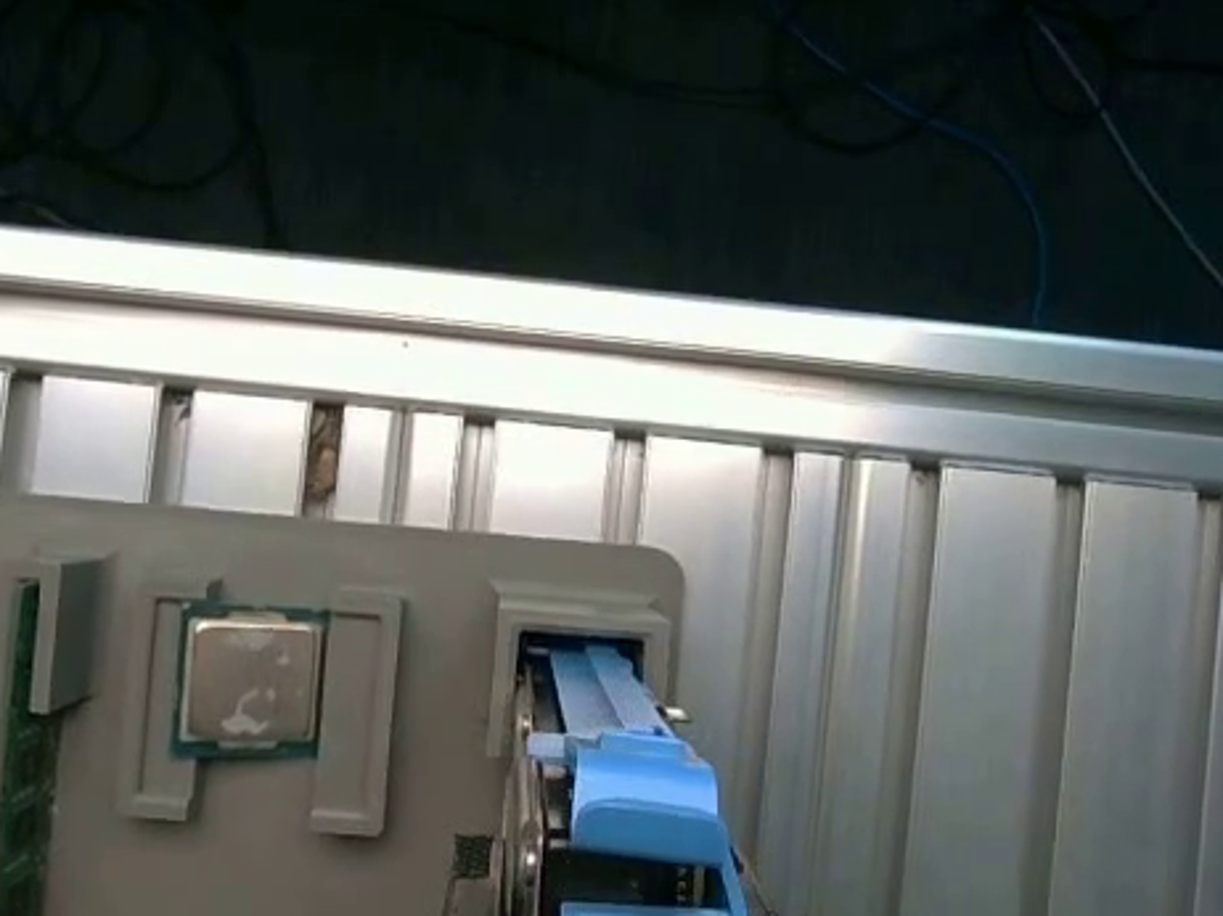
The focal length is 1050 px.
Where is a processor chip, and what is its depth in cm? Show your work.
Location: (250, 660)
Edge pixels: (245, 752), (253, 612)
Size in the image = √((253 − 245)² + (752 − 612)²) = 140 px
True size ≈ 3.4 cm
Depth = focal length × true size ÷ size in the image = 1050 × 3.4 ÷ 140 = 25.5 cm
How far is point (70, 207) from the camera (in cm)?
108.5
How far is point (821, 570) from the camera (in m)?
0.277
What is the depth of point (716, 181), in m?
1.098
